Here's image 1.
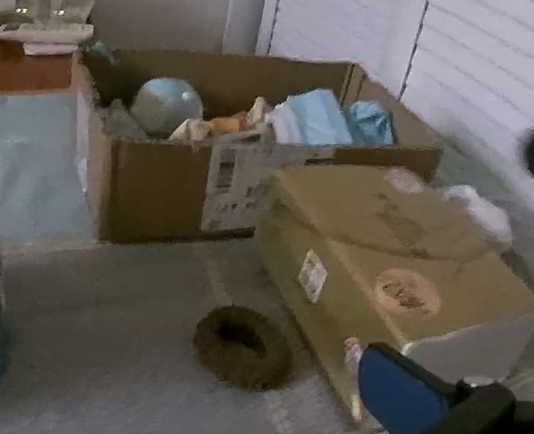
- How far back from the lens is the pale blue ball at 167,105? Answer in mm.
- The camera is 360 mm from the pale blue ball at 167,105.
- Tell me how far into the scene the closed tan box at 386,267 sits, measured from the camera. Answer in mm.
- 238 mm.
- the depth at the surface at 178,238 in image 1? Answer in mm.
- 319 mm from the camera.
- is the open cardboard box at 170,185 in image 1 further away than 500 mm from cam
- No
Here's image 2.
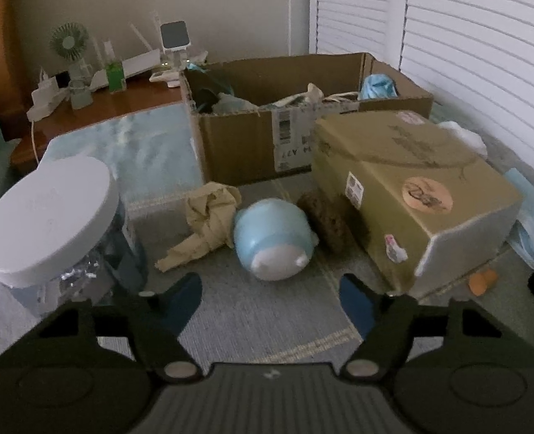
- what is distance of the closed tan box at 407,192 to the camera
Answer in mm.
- Close to 149 mm.
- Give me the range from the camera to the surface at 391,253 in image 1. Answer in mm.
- It's about 247 mm away.
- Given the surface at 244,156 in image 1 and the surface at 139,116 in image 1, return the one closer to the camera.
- The surface at 244,156 in image 1 is the nearer one.
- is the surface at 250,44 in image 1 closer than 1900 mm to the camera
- Yes
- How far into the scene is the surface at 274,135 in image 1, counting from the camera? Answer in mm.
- Maybe 364 mm.
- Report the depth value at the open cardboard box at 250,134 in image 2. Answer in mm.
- About 226 mm.
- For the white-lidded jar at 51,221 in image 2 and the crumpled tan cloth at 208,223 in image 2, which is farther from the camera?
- The crumpled tan cloth sits farther back.
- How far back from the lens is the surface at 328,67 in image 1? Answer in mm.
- About 440 mm.
